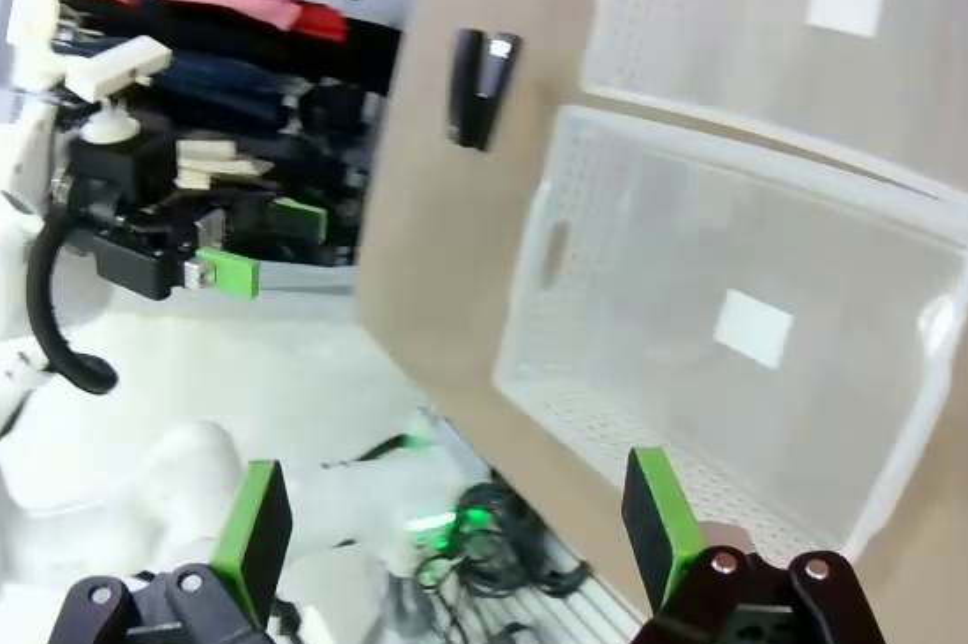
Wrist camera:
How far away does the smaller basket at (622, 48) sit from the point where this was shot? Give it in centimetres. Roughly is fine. The smaller basket at (622, 48) sits about 40 cm away.
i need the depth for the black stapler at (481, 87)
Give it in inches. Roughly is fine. I'd say 24 in.
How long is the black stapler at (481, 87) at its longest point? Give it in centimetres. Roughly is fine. Around 12 cm, longest side.
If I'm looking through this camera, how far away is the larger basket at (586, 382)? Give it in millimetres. 488 mm.
